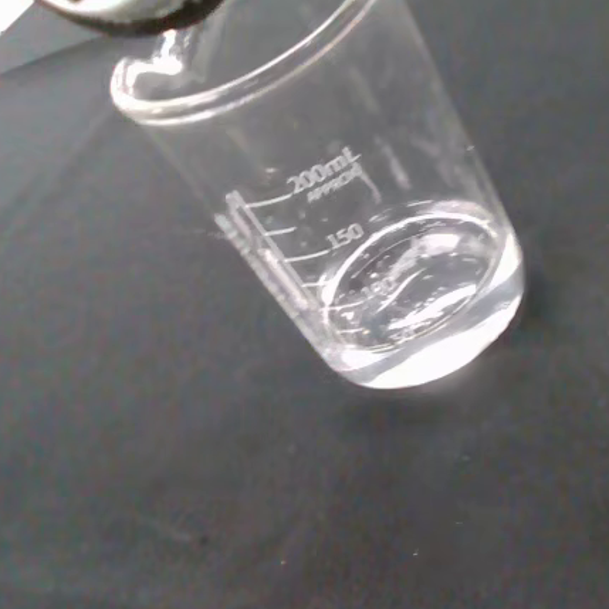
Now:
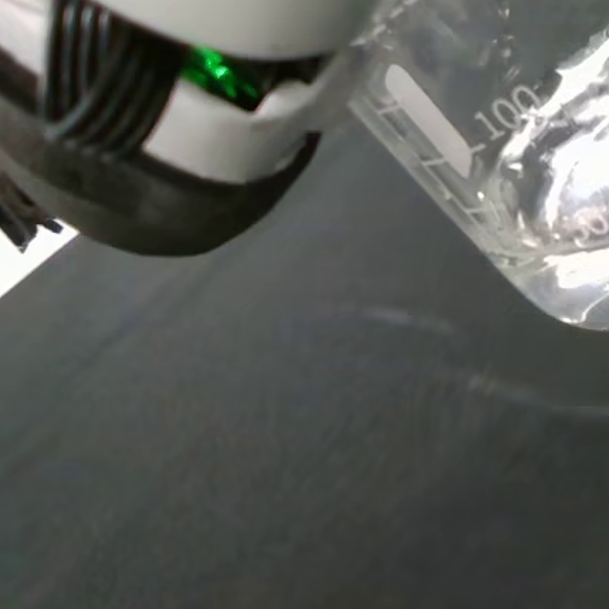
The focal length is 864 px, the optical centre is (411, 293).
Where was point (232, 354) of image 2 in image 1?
[100, 265]
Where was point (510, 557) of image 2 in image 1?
[306, 410]
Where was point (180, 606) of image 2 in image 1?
[94, 452]
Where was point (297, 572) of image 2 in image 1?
[174, 426]
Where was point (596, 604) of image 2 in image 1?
[350, 433]
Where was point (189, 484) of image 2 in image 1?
[84, 370]
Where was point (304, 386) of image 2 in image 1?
[164, 296]
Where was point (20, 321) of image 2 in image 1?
out of view
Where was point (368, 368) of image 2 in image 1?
[212, 284]
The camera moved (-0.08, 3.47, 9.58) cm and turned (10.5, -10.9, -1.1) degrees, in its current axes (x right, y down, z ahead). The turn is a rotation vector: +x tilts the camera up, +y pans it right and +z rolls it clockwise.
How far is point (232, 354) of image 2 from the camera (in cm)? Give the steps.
Match in image 1: (100, 265)
Lens distortion: small
With the camera's turn undone = (100, 265) rotated by (-10.5, 10.9, 1.1) degrees = (273, 418)
Shift in y = 418 − 354 = 64 px
Pixels from centre = 418 − 293 = 125 px
Depth = (focal length × move down − pixels from centre × move ahead) / shift = (864 × 3.47 − 125 × 9.58) / 64 = (2998.08 − 1197.5) / 64 = 1800.58 / 64 = 28.1 cm
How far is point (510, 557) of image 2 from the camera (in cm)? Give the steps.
Match in image 1: (306, 410)
Lens distortion: small
With the camera's turn undone = (306, 410) rotated by (-10.5, 10.9, 1.1) degrees = (467, 576)
Shift in x = 467 − 510 = -43 px
Pixels from centre = 467 − 411 = 56 px
Depth = (focal length × move right − pixels from centre × move ahead) / shift = (864 × (-0.08) − 56 × 9.58) / (-43) = (-69.12 − 536.48) / (-43) = -605.6 / (-43) = 14.1 cm
